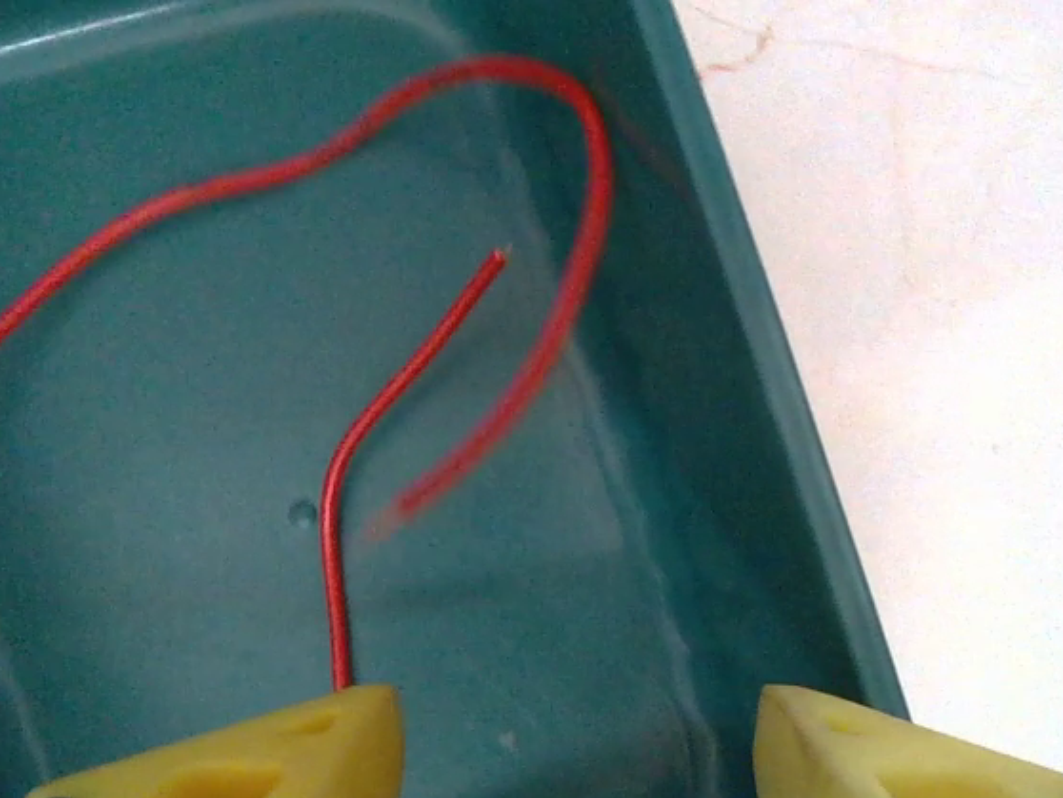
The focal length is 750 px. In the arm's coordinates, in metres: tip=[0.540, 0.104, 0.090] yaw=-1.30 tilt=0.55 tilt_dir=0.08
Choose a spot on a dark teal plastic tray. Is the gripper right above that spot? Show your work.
Dark teal plastic tray: pixel (580, 627)
Spot straight below the gripper: (544, 638)
Offset right in the image ≈ 0.008 m
Offset up in the image ≈ 0.002 m
Image right, in the arm's axes = (cos(yaw), sin(yaw)) = (cos(-1.30), sin(-1.30)) = (0.267, -0.964)
Image up, in the arm's axes = (-sin(yaw), cos(yaw)) = (0.964, 0.267)
Move = offset right · image right + offset up · image up = 0.008 · (0.267, -0.964) + 0.002 · (0.964, 0.267) = (0.004, -0.007) m
New position = tip + move = (0.540, 0.104) + (0.004, -0.007) = (0.544, 0.097) m
Distance to move = √(0.004² + (-0.007)²) = 0.008 m
Lined up (within 0.02 m)? 0.008 < 0.02, so yes
